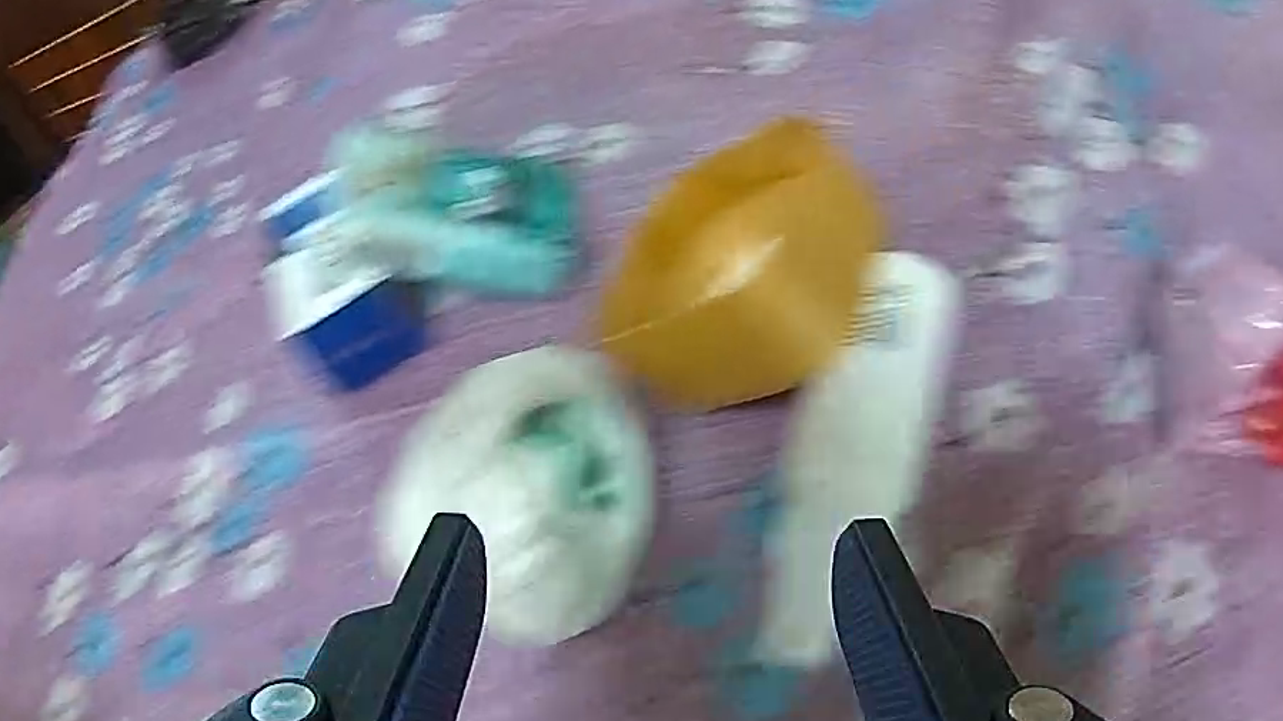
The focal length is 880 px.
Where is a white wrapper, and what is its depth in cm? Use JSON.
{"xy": [871, 423], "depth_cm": 18.2}
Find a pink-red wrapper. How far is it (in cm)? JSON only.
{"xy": [1269, 353], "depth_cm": 14.9}
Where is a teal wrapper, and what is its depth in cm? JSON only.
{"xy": [485, 210], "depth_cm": 27.1}
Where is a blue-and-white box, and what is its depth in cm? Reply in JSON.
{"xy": [341, 296], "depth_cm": 25.4}
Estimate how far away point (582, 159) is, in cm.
31.7
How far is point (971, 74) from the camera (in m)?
0.28
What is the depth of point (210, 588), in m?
0.24
